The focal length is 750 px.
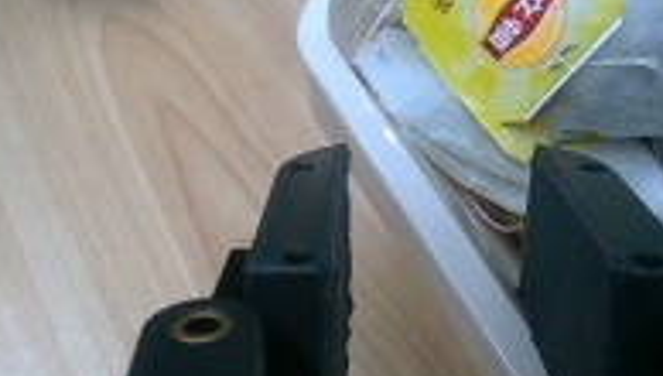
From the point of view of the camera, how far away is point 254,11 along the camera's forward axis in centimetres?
22.0

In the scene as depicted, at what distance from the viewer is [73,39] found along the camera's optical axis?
216mm

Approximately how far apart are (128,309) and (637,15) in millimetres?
122

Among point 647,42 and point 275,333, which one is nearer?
point 275,333

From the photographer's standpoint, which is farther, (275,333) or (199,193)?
(199,193)

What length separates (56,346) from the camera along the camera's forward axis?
0.544 feet

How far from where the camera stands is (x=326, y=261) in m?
0.075

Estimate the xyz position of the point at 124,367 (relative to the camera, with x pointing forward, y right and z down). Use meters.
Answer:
(0.163, -0.044, 0.039)

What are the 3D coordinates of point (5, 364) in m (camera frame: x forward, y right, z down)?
(0.164, -0.070, 0.038)

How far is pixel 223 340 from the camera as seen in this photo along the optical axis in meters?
0.069

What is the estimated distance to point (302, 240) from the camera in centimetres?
7.9

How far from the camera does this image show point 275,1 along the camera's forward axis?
22.2 centimetres

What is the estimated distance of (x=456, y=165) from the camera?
4.68 inches

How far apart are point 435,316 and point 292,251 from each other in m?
0.096

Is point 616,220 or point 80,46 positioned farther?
point 80,46

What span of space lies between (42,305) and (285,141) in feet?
0.228

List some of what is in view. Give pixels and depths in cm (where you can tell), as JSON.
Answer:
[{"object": "box wall", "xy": [370, 121]}, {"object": "yellow tag", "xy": [514, 8], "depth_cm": 12.0}]
